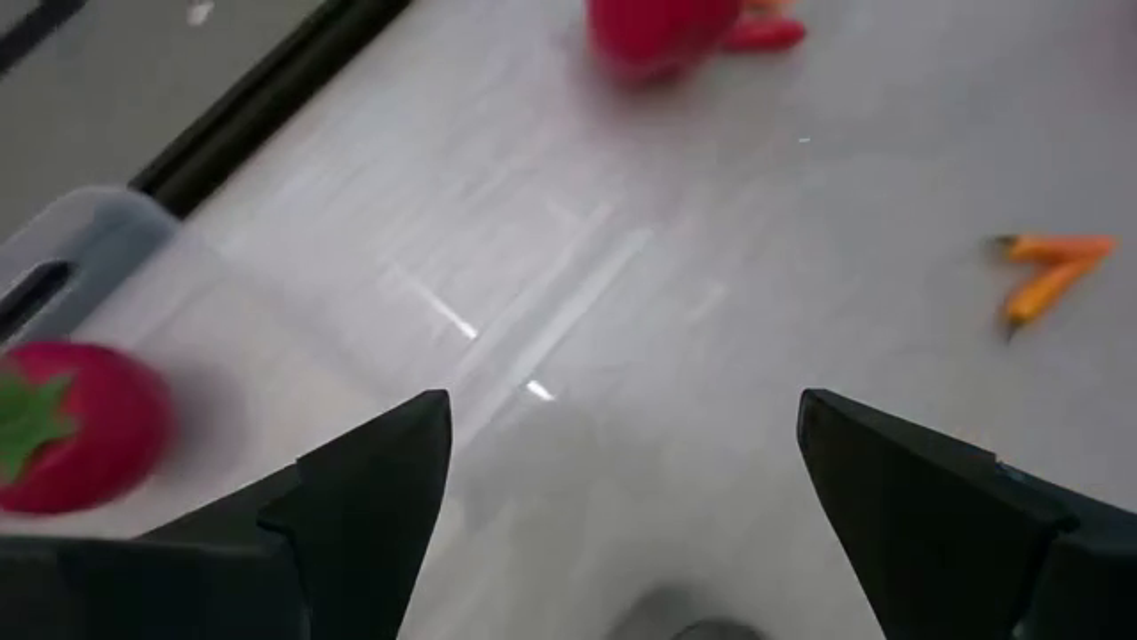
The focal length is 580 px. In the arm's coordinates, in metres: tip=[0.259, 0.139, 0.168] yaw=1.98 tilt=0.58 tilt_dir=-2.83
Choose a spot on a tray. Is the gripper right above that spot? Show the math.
Tray: at (89, 240)
Where the gripper would land: (571, 448)
Error right in the picture ≈ -0.190 m
Error up in the picture ≈ 0.075 m
Picture right, in the arm's axes = (cos(yaw), sin(yaw)) = (cos(1.98), sin(1.98)) = (-0.398, 0.917)
Picture up, in the arm's axes = (-sin(yaw), cos(yaw)) = (-0.917, -0.398)
Move = error right × picture right + error up × picture up = -0.190 × (-0.398, 0.917) + 0.075 × (-0.917, -0.398) = (0.007, -0.204) m
Target = tip + move = (0.259, 0.139) + (0.007, -0.204) = (0.266, -0.065) m
Distance to move = √(0.007² + (-0.204)²) = 0.204 m
Lined up (within 0.02 m)? 0.204 ≥ 0.02, so no
